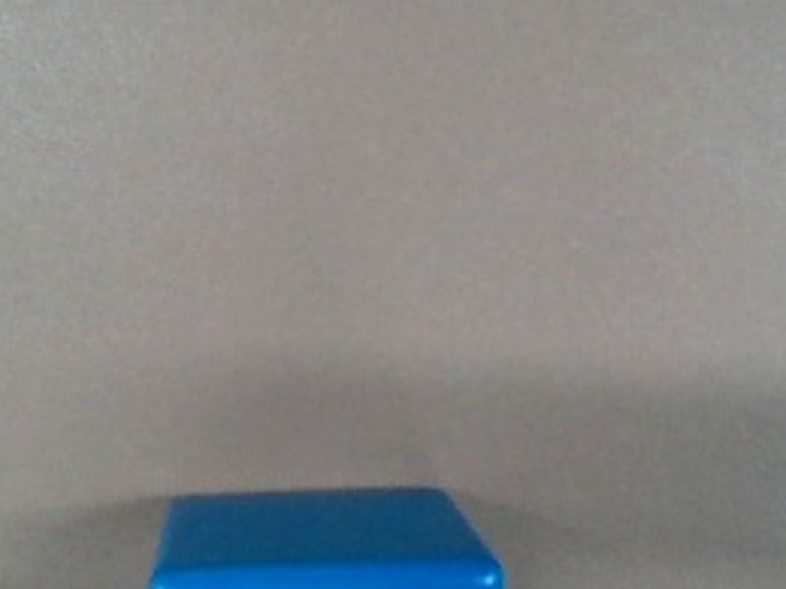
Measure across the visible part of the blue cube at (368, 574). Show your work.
True span ≈ 4.9 cm
Endpoints: (152, 571), (503, 577)
Span in the image = sqrt((503 - 152)^2 + (577 - 571)^2) = 351 px
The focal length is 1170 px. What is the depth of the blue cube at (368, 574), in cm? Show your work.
Distance = focal length * true span / span in the image = 1170 * 4.9 / 351 = 16.3 cm
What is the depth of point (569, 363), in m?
0.213
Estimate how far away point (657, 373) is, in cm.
21.5
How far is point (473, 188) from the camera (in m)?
0.209
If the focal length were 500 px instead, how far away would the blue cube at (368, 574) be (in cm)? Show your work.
Distance = focal length * true span / span in the image = 500 * 4.9 / 351 = 7.0 cm
